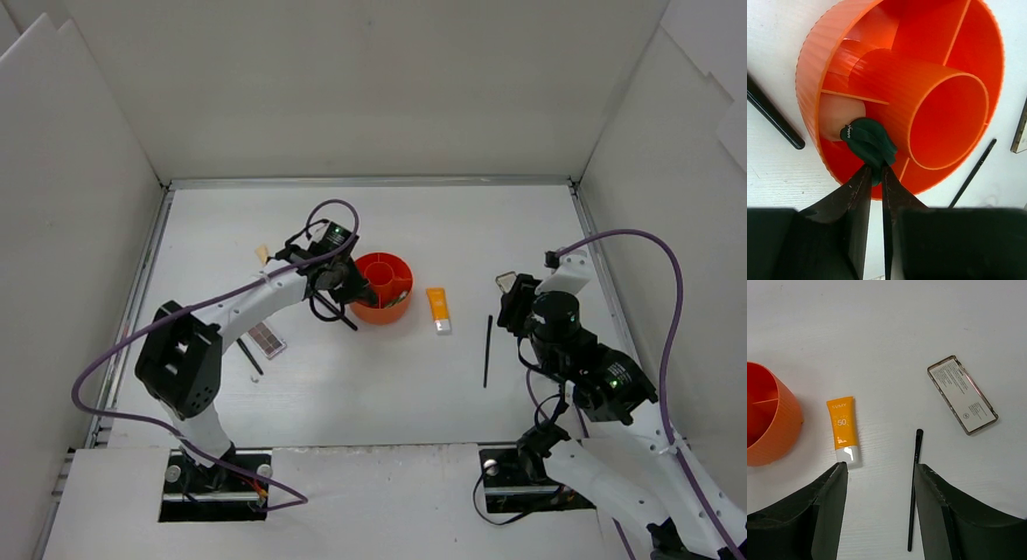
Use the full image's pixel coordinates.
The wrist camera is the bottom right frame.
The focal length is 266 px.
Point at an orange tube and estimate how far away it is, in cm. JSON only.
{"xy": [843, 430], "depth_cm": 41.5}
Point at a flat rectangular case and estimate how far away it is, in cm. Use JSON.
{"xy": [962, 394], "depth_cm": 40.6}
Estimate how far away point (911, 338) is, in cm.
46.6
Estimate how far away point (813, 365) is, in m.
0.48
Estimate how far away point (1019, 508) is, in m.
0.35
